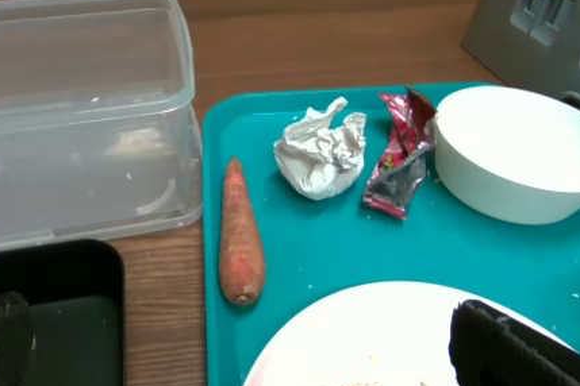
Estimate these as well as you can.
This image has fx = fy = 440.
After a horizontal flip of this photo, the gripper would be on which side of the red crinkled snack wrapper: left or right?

right

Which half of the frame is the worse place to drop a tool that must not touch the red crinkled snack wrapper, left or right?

right

